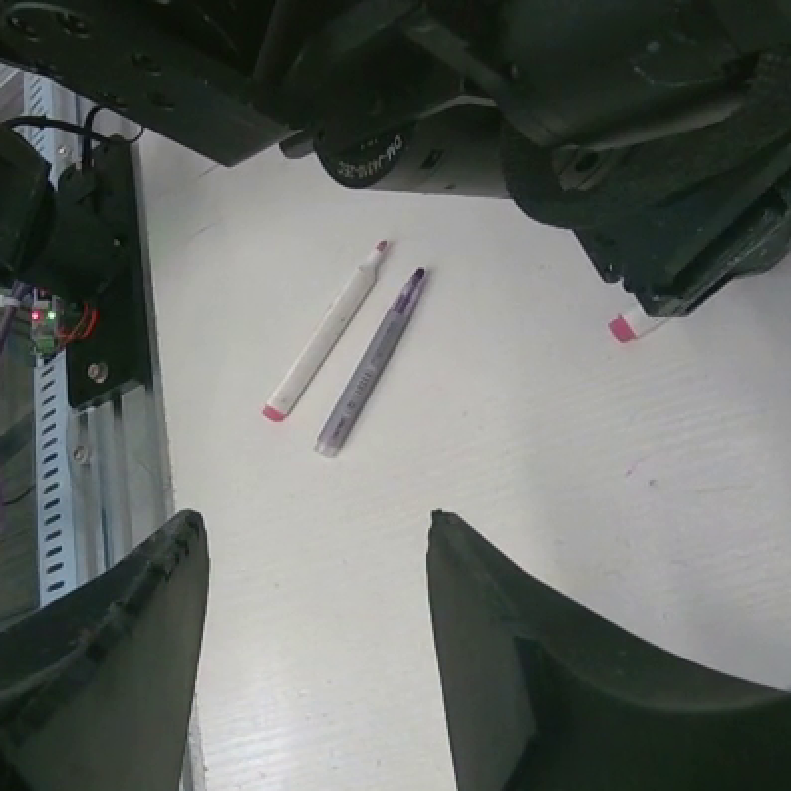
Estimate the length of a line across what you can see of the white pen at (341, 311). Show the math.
Physical span: about 11.0 cm
Edges: (270, 420), (386, 243)
Span in the image = sqrt((386 - 270)^2 + (420 - 243)^2) = 212 px
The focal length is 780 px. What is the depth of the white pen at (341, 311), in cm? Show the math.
Distance from the camera = focal length * physical span / span in the image = 780 * 11.0 / 212 = 40.5 cm
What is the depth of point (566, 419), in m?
0.334
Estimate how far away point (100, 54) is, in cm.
14.0
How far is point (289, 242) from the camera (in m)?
0.446
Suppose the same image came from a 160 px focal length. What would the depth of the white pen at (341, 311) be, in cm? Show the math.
Distance from the camera = focal length * physical span / span in the image = 160 * 11.0 / 212 = 8.3 cm
